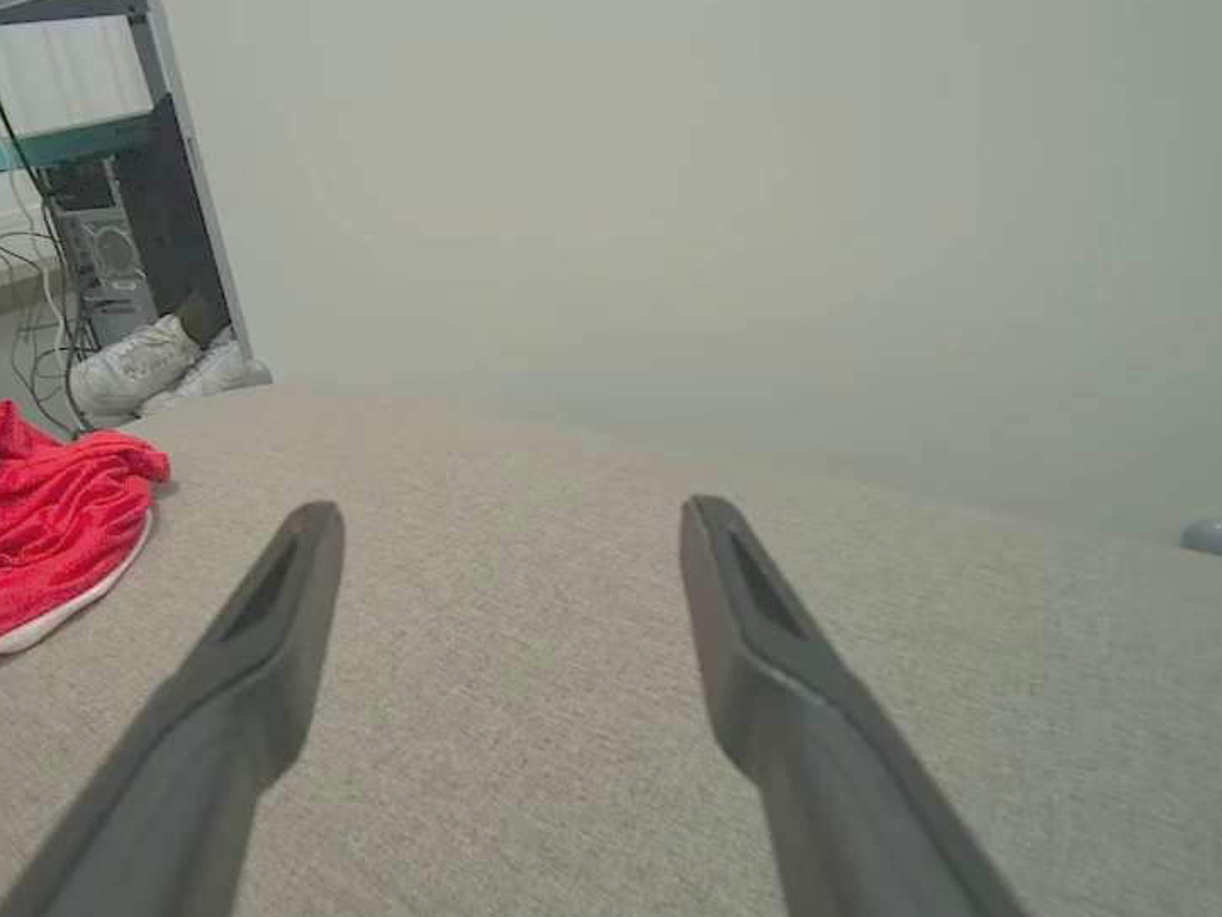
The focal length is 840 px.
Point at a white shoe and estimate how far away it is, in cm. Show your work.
Location: (134, 369)
Edge pixels: (77, 403), (189, 339)
Size in the image = √((189 - 77)² + (403 - 339)²) = 129 px
Actual size ≈ 19.2 cm
Distance = focal length · actual size / size in the image = 840 · 19.2 / 129 = 125.0 cm
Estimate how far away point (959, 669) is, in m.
0.253
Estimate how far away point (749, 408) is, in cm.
69.2
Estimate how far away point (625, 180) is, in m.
0.671
